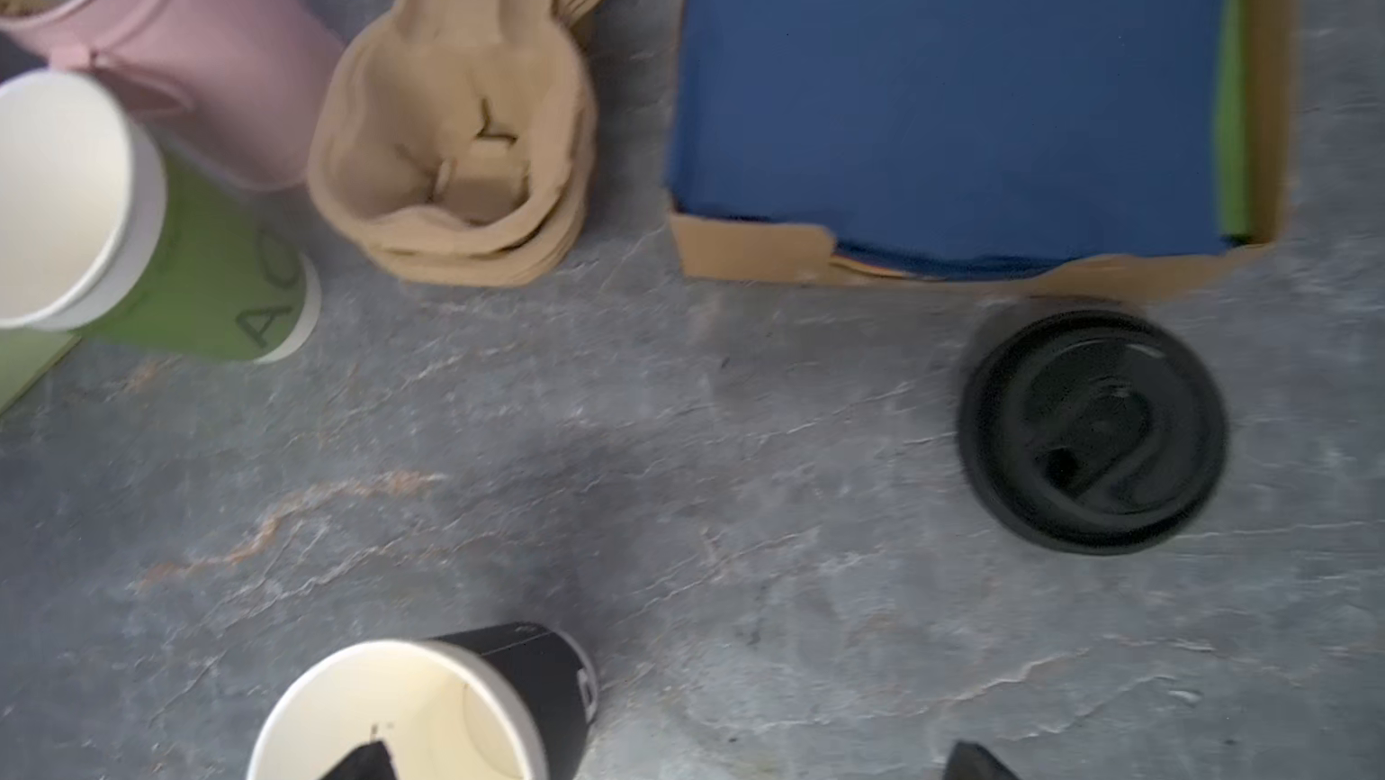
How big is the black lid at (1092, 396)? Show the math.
Physical size ~ 8.8 cm
Edges: (1092, 310), (1092, 552)
Size in the image = 552 - 310 = 242 px
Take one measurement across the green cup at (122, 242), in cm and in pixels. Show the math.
Physical size ~ 7.5 cm
Edges: (110, 339), (138, 125)
Size in the image = sqrt((138 - 110)**2 + (339 - 125)**2) = 216 px
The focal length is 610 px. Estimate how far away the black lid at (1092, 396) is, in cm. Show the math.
Distance from the camera = focal length * physical size / size in the image = 610 * 8.8 / 242 = 22.2 cm
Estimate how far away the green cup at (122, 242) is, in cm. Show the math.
Distance from the camera = focal length * physical size / size in the image = 610 * 7.5 / 216 = 21.2 cm
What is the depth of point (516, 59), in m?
0.25
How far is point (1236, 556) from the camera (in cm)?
24.0
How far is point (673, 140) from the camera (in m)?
0.23
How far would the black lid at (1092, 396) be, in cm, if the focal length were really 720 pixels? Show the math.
Distance from the camera = focal length * physical size / size in the image = 720 * 8.8 / 242 = 26.2 cm
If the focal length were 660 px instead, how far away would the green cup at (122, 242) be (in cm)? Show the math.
Distance from the camera = focal length * physical size / size in the image = 660 * 7.5 / 216 = 22.9 cm
